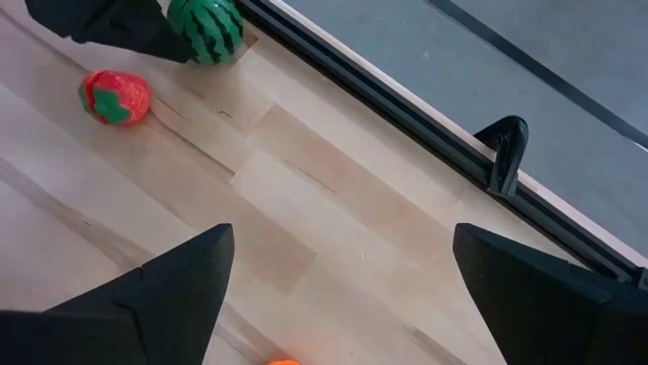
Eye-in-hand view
[request] What's the depth to the melon located at (206, 28)? Roughly is fine. Say it as you would aloud.
[reply] Twenty-six centimetres
[request] What's the depth to the spot at (322, 25)? Roughly is fine. Say it as you would aloud.
[reply] One hundred thirty-six centimetres
[request] What's the depth to the black rail located at (406, 101)? Roughly is fine. Say it as you would aloud.
[reply] Thirty-one centimetres
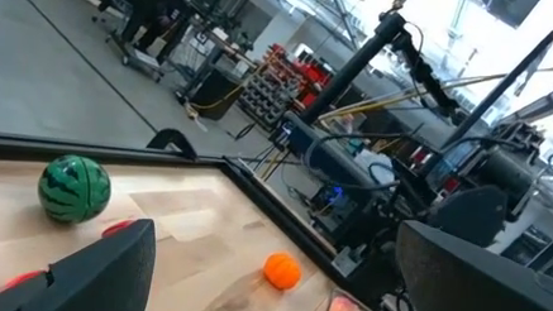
[request] What's the depth to the spot at (386, 47)? Roughly is fine. Say it as you would aloud.
[reply] One hundred thirty centimetres
[request] What's the depth to the striped melon located at (75, 189)? Roughly is fine. Say it as you would aloud.
[reply] Thirty-three centimetres
[request] What's the depth to the spot at (143, 99)? Roughly is fine. Say it as you would aloud.
[reply] Three hundred fourteen centimetres
